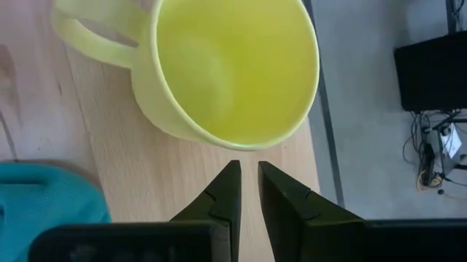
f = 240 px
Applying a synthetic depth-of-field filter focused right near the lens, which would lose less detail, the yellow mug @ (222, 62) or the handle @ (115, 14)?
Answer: the handle
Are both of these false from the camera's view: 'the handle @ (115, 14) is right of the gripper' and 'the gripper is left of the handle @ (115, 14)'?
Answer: yes
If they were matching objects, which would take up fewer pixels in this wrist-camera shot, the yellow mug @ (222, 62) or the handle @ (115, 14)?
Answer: the yellow mug
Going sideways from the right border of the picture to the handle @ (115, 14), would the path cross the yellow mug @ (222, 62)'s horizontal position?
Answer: yes
